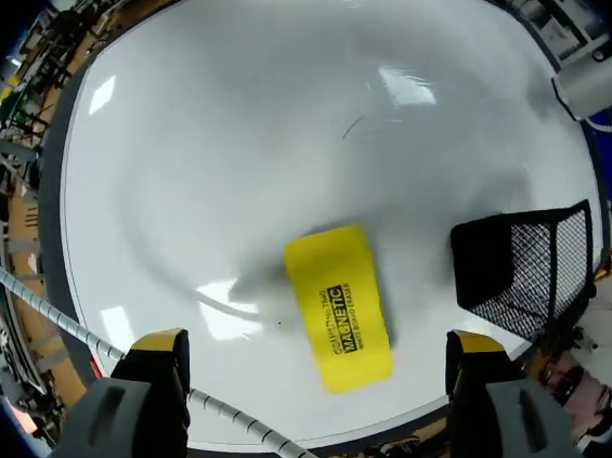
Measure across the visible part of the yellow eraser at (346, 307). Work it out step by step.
True span ≈ 4.8 cm
Endpoints: (304, 319), (379, 298)
Apparent span = √((379 - 304)² + (319 - 298)²) = 78 px
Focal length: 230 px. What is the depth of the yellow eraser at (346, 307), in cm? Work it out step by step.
Depth = focal length · true span / apparent span = 230 · 4.8 / 78 = 14.2 cm
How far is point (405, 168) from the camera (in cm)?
15.7
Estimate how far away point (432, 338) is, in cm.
15.9
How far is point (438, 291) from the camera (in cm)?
15.9
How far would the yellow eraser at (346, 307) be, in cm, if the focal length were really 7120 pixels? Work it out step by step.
Depth = focal length · true span / apparent span = 7120 · 4.8 / 78 = 438.2 cm
